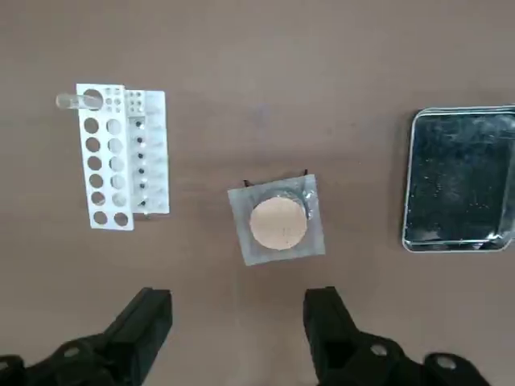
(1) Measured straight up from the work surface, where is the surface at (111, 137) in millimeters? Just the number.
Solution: 95
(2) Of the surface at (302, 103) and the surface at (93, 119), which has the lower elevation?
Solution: surface at (302, 103)
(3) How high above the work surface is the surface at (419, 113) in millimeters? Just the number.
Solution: 18
